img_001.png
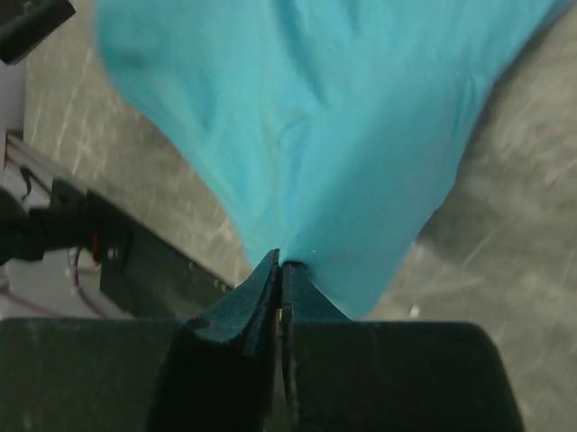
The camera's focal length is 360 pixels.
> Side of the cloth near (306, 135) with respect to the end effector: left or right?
Right
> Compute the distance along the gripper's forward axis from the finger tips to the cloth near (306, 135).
Approximately 14.1 centimetres
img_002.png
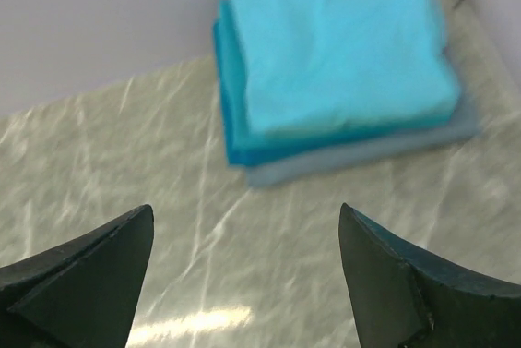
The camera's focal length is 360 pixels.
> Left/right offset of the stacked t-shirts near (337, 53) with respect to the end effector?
8.8 centimetres right
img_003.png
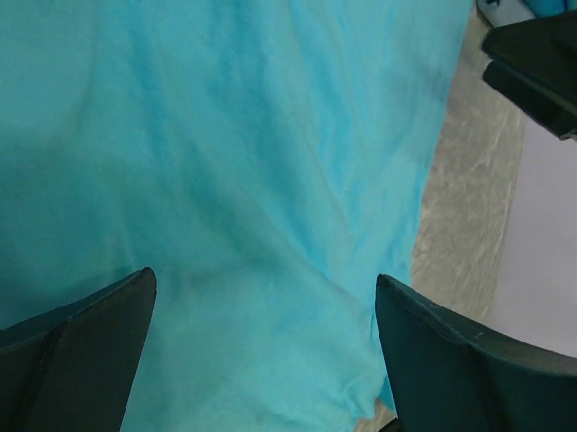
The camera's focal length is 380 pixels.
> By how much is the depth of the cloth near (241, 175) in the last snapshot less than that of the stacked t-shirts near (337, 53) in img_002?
16.2 centimetres
